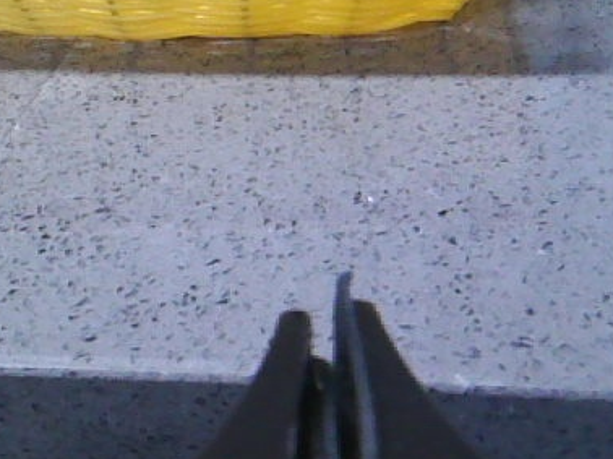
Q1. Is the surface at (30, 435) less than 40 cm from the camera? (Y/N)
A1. Y

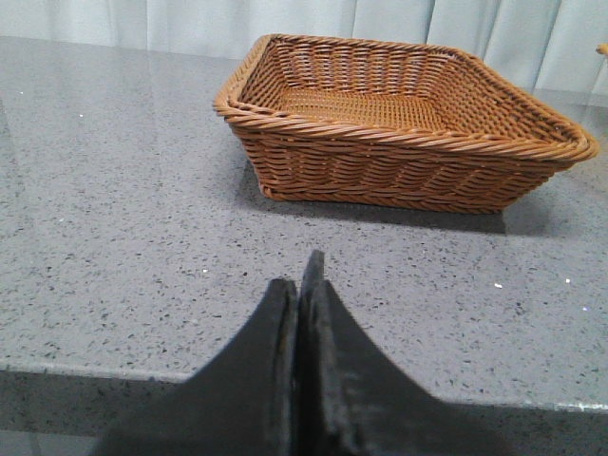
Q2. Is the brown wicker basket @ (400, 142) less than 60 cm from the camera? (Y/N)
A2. Y

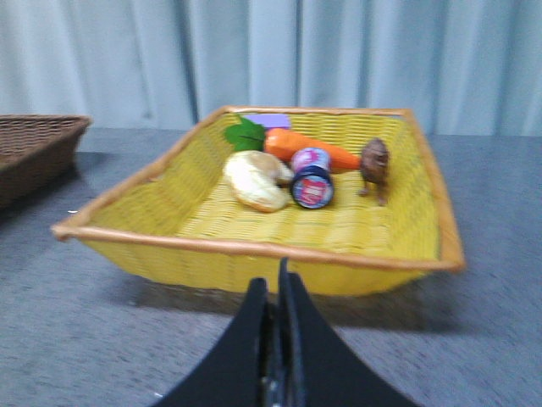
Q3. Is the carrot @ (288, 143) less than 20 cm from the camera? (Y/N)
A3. N

